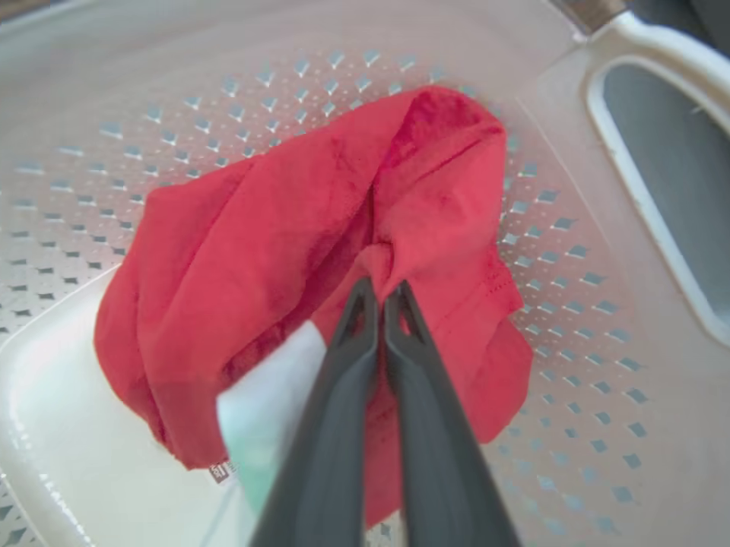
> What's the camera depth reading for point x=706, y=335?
Approx. 0.102 metres
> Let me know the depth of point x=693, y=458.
Approx. 0.111 metres
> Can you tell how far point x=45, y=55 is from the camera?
Approx. 0.082 metres
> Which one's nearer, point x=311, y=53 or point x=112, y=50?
Point x=112, y=50
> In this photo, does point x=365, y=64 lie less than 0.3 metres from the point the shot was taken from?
Yes
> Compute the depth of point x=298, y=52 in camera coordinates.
Approx. 0.117 metres
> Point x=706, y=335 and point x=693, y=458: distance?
Approx. 0.042 metres
